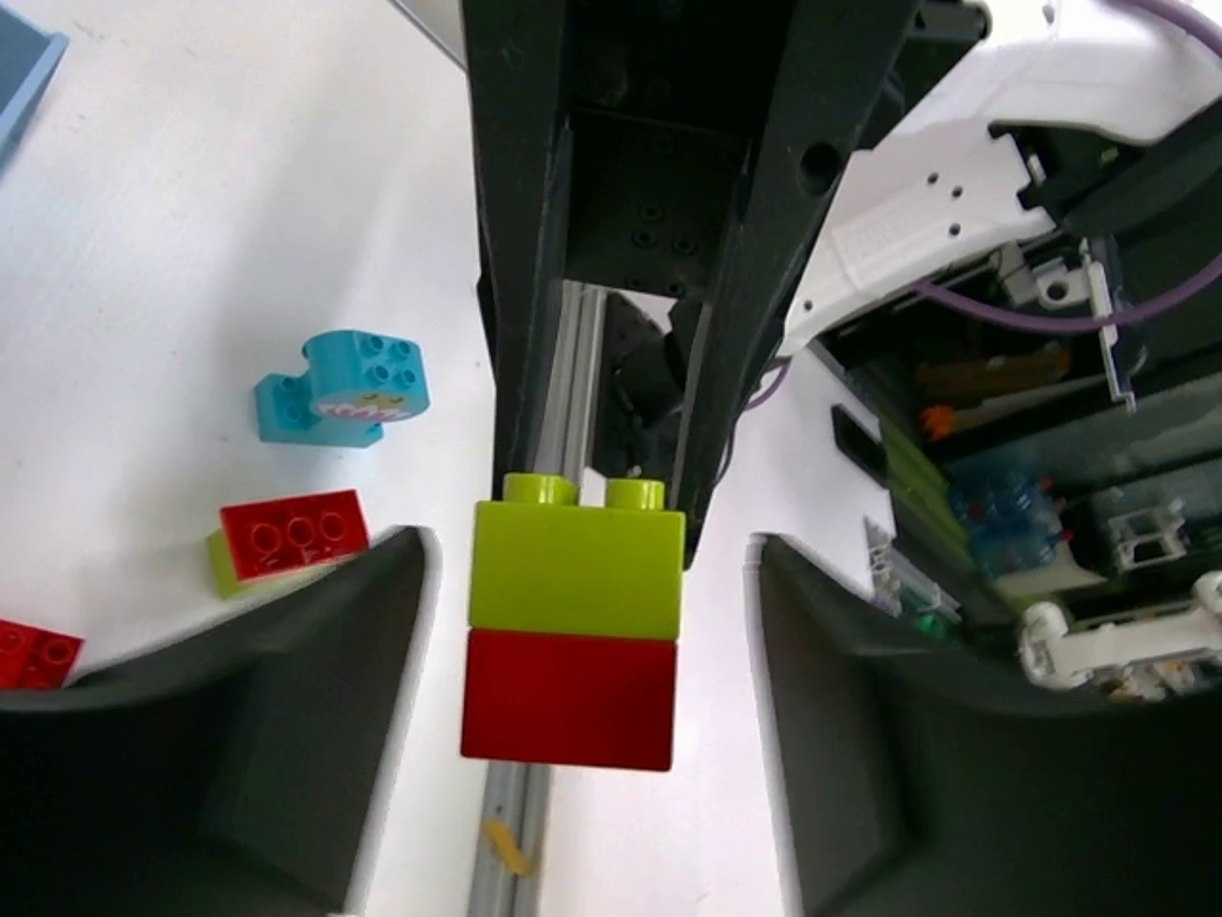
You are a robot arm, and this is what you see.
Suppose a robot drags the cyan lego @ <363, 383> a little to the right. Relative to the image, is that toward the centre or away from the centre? toward the centre
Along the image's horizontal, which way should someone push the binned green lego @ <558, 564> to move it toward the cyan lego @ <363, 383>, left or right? left
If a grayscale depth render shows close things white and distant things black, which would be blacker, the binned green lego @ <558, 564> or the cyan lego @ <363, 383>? the cyan lego
